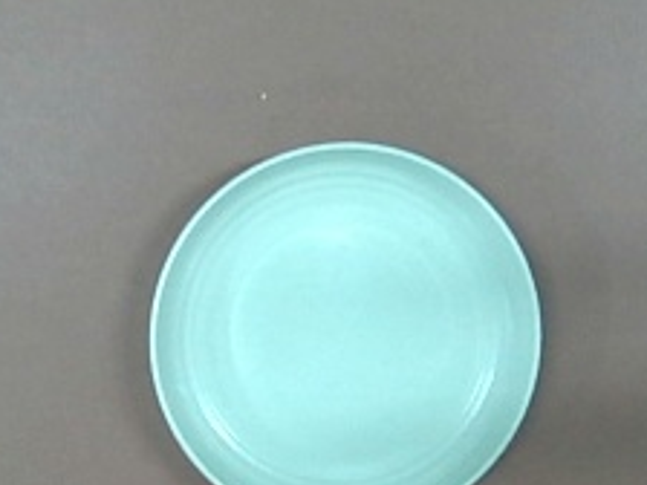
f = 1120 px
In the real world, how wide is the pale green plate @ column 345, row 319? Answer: It measures about 7.2 inches.
